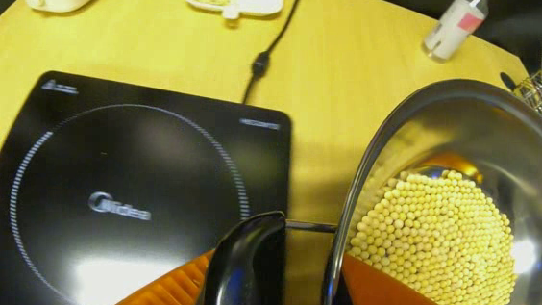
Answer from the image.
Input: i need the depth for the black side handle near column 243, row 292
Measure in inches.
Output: Its depth is about 3.8 inches.
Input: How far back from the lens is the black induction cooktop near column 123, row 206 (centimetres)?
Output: Close to 20.6 centimetres.
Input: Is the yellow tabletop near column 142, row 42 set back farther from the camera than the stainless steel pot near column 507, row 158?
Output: yes
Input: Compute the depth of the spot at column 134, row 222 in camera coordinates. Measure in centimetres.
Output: Maybe 20.3 centimetres.
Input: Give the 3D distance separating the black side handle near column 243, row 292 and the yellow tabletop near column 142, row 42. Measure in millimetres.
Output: About 370 millimetres.
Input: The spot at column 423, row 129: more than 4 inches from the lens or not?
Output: yes
